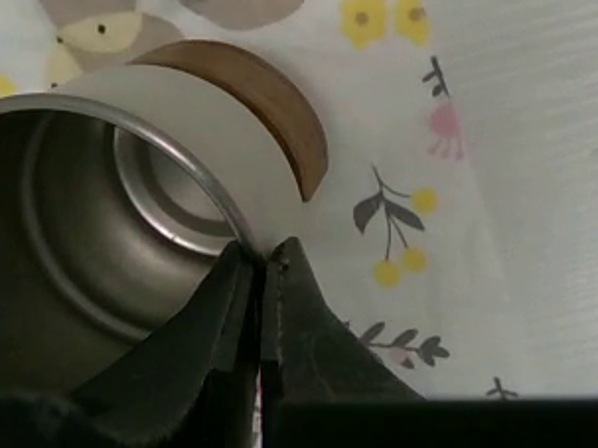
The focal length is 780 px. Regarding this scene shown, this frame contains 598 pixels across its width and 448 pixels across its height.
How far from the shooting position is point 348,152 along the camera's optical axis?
22.2 centimetres

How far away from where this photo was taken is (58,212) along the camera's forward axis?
0.649ft

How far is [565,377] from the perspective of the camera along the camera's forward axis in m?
0.234

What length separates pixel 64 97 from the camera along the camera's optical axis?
144mm

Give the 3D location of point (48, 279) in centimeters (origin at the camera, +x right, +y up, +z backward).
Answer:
(-6.1, -1.3, -19.2)

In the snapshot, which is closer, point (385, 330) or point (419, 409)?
point (419, 409)

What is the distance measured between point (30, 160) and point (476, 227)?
12.1 centimetres

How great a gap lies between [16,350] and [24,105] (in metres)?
0.060

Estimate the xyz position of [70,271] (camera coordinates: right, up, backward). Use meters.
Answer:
(-0.058, -0.012, -0.197)

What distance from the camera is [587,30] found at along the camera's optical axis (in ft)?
0.649

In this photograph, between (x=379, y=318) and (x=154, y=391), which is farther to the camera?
(x=379, y=318)

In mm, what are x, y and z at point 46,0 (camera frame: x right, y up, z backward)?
(-75, 66, -226)

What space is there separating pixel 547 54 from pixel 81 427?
0.616ft

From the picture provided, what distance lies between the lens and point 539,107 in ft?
0.680

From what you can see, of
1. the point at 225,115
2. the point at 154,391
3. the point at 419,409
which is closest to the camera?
the point at 419,409

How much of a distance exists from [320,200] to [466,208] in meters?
0.042

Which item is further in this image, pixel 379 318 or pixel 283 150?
pixel 379 318

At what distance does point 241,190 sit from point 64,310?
69 millimetres

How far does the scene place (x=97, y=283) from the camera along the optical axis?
0.201 metres

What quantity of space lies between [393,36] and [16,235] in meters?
0.110

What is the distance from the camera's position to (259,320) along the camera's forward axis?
11.4 cm

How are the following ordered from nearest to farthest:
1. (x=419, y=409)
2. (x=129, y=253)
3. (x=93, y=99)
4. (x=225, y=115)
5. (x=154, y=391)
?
(x=419, y=409) → (x=154, y=391) → (x=93, y=99) → (x=225, y=115) → (x=129, y=253)

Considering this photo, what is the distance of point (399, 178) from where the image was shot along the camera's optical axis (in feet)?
0.728
